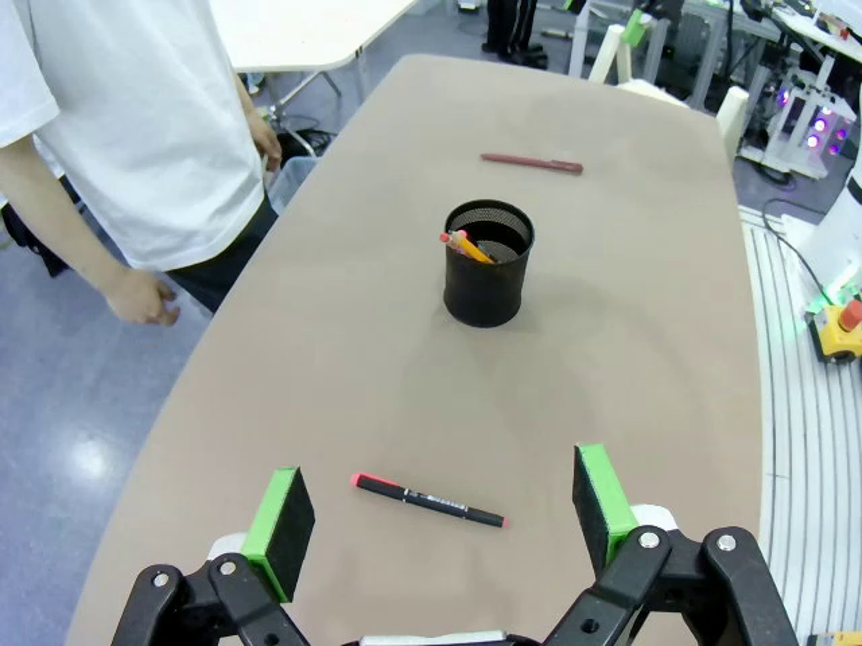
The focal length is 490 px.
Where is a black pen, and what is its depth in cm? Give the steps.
Position in the image: (428, 499)
Endpoints: (353, 478), (504, 525)
Size in pixels = √((504 − 353)² + (525 − 478)²) = 158 px
Real size ≈ 13.5 cm
Distance from the camera = focal length × real size / size in pixels = 490 × 13.5 / 158 = 41.9 cm
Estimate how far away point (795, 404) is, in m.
0.57
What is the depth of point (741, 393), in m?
0.44
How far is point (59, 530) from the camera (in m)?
1.24
